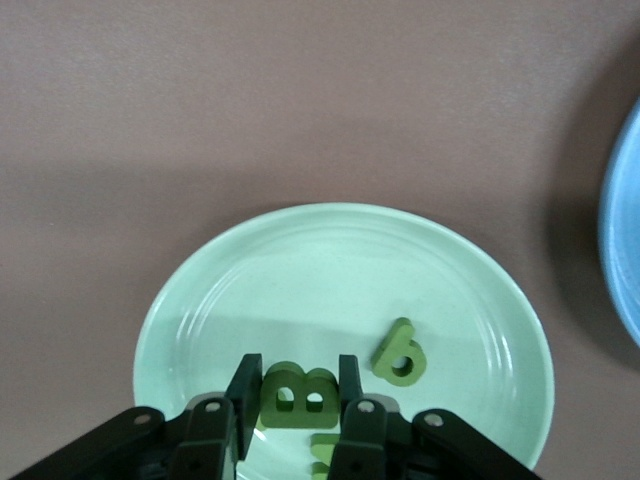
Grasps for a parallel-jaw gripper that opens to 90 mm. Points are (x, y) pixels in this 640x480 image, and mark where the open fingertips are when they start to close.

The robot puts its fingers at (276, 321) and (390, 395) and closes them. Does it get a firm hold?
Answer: No

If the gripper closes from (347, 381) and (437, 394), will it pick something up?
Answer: No

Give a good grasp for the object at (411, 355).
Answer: [[364, 332], [443, 374]]

